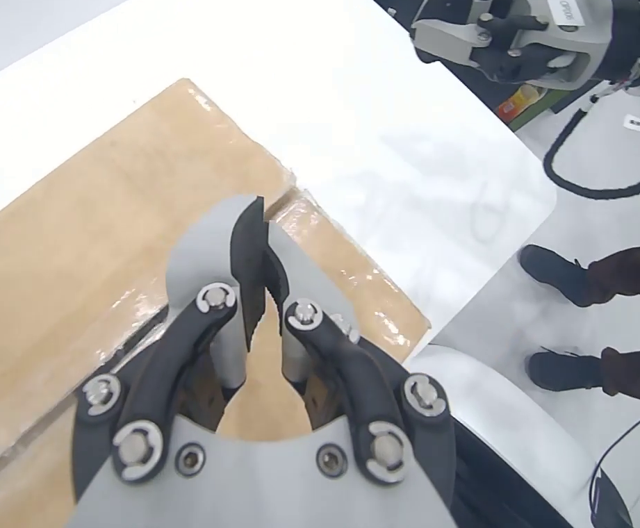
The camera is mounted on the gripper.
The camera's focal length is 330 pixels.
Tell me the distance from the camera to the spot at (356,144).
a) 0.23m
b) 0.43m
Answer: b
What is the distance between the camera and the spot at (415,114)?
a) 0.64m
b) 0.45m
Answer: b
distance from the spot at (210,390) to the spot at (501,515)?
a) 0.79m
b) 0.48m
Answer: a
Is the camera more than 0.32m away from the spot at (501,515)?
a) No
b) Yes
Answer: b
Camera-to-spot at (13,91) range?
a) 0.33m
b) 0.20m
Answer: a
What distance is the spot at (210,390) from the camera at?
a) 0.09m
b) 0.16m
Answer: a
distance from camera to the spot at (227,382)?
a) 0.15m
b) 0.10m
Answer: b
What is the direct line distance between the spot at (415,114) and the spot at (25,455)?
a) 0.14m
b) 0.52m
c) 0.27m
d) 1.00m
Answer: b
